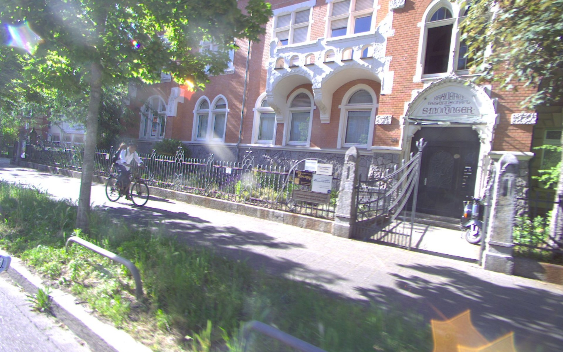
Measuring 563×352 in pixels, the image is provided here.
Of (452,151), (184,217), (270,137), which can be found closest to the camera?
(184,217)

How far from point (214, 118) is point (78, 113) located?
9263mm

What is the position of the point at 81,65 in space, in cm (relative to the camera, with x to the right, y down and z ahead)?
(-333, -188, 480)

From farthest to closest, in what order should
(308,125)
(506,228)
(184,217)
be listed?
(308,125)
(184,217)
(506,228)

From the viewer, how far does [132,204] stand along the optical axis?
7905 millimetres

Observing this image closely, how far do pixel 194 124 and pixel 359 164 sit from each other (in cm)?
1399

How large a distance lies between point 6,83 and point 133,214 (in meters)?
4.61

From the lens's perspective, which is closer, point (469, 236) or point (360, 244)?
point (360, 244)

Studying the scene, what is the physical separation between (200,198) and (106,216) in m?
3.12

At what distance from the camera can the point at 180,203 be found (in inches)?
356

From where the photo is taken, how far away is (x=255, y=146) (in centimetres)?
1531

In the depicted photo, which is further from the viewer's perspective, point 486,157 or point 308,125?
point 308,125

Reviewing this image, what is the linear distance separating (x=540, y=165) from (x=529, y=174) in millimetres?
1290

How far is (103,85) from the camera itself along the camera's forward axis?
488 cm

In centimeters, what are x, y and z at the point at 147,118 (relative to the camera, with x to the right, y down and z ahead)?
(-886, -413, 1887)

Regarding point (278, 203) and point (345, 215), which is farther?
point (278, 203)

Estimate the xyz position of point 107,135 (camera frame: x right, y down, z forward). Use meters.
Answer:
(-11.99, -3.19, 19.78)

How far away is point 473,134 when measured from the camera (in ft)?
31.2

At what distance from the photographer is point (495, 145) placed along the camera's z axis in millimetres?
8842

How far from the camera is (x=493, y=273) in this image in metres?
4.79

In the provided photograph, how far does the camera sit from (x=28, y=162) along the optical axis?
1723cm

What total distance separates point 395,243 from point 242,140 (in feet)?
37.3

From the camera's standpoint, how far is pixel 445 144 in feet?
32.6
